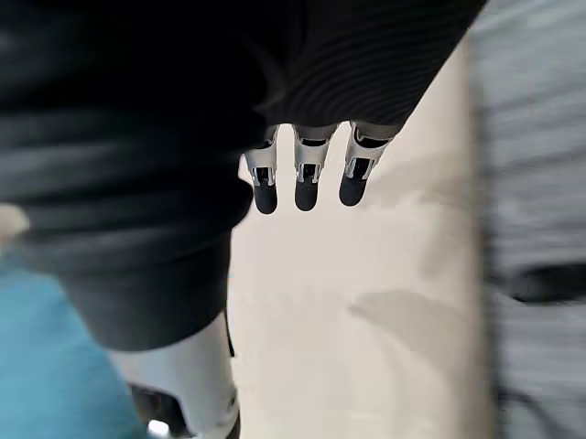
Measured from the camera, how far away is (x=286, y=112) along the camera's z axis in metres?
0.070

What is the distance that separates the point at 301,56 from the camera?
2.18 inches

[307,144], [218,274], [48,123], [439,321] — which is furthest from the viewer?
[439,321]

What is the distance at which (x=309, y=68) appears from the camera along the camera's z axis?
5.9 centimetres

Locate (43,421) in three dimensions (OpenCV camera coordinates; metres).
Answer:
(-0.225, 0.176, 0.251)

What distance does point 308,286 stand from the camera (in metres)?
0.254

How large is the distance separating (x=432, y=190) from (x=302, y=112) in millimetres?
208

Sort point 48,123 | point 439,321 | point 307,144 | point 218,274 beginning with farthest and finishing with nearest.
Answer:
point 439,321 → point 307,144 → point 218,274 → point 48,123

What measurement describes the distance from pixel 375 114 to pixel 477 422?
0.844 ft

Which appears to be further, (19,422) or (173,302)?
(19,422)

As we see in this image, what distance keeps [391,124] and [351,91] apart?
2.6 cm

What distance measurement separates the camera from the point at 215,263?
6.4 cm

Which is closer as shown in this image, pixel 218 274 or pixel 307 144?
pixel 218 274

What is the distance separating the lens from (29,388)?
0.863 ft

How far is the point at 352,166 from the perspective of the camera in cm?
13.0

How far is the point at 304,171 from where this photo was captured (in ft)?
0.457

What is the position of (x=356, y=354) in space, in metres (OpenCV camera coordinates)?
(0.055, 0.097, 0.218)

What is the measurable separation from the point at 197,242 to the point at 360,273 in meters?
0.193

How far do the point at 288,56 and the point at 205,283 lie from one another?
0.051 meters

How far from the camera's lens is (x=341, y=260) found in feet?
0.791

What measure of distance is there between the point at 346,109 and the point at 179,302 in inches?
2.47

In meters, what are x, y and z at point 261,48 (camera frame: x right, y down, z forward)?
(-0.004, -0.033, 0.050)
